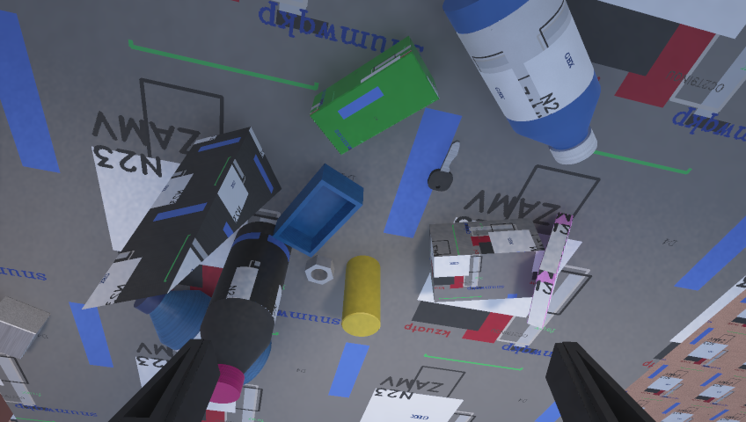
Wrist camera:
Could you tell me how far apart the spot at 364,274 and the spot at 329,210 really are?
About 0.071 metres.
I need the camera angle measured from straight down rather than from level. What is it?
About 39 deg.
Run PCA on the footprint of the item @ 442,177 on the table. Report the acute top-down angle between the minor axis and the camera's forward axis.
About 74 deg.
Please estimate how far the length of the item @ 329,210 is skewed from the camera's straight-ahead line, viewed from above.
About 37 deg.
